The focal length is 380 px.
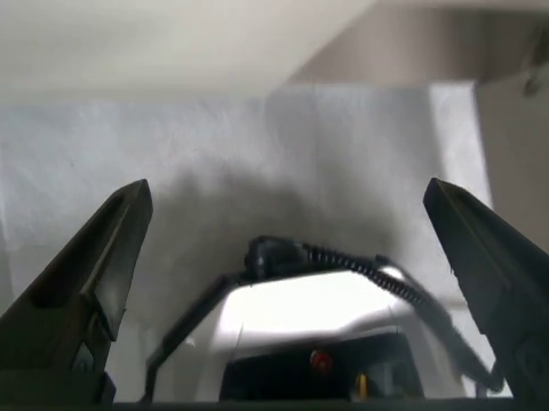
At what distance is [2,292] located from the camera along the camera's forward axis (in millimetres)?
589

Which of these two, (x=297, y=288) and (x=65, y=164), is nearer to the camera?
(x=297, y=288)

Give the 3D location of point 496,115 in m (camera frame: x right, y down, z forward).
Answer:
(0.370, -0.150, 0.637)

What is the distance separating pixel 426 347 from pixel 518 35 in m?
0.484

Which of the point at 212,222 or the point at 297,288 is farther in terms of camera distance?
the point at 212,222

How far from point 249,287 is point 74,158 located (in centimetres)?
38.3

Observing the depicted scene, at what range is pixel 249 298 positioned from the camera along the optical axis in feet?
1.529

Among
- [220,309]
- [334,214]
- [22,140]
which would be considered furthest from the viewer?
[334,214]

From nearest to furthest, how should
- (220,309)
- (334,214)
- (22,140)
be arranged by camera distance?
(220,309) < (22,140) < (334,214)

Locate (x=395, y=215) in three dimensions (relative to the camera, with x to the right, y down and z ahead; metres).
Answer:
(0.244, 0.020, 0.774)

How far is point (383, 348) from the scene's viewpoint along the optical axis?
0.520 meters

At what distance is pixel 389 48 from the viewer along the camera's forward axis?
1.999 feet

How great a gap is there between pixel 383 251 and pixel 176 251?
16.35 inches

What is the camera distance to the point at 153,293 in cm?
67.3

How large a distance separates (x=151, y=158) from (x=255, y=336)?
1.172 ft

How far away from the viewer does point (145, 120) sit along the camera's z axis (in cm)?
63.2

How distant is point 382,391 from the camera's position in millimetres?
538

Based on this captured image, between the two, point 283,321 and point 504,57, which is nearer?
point 283,321

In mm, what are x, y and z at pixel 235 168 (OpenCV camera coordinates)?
(-75, -68, 683)

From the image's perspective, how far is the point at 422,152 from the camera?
30.57 inches

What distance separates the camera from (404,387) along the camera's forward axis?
0.537 metres

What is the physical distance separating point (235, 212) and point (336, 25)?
0.458 metres

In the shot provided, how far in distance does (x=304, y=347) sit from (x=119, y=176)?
41.4 centimetres
